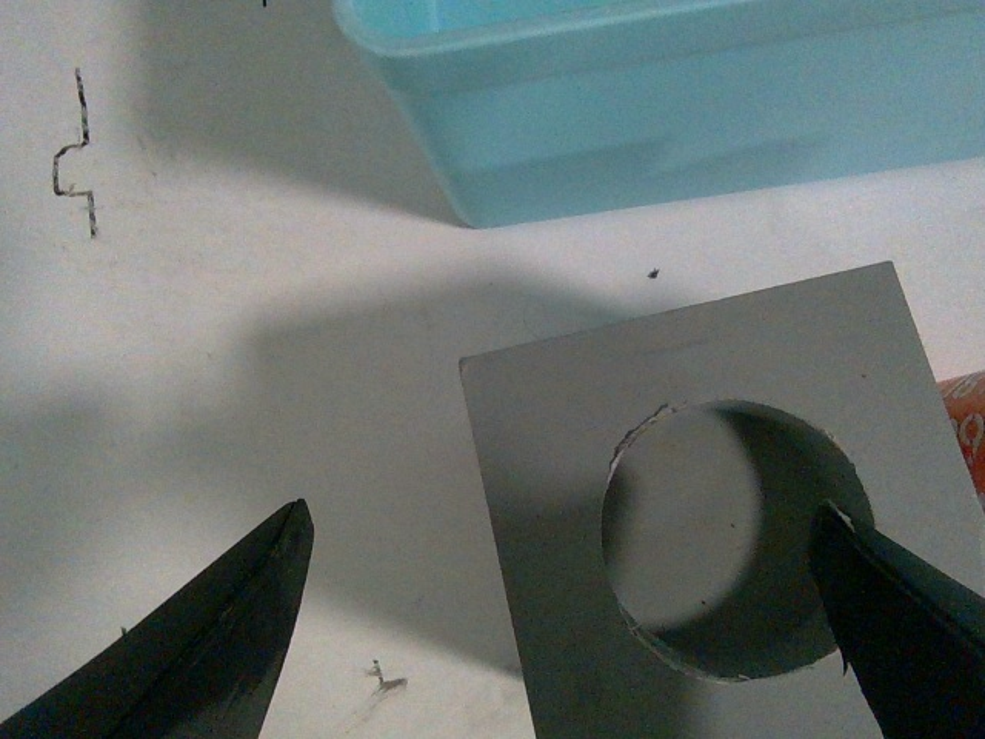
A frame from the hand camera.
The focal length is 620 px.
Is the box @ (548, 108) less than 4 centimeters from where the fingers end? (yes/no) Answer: no
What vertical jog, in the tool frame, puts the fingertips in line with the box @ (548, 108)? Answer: up: 5.3 centimeters
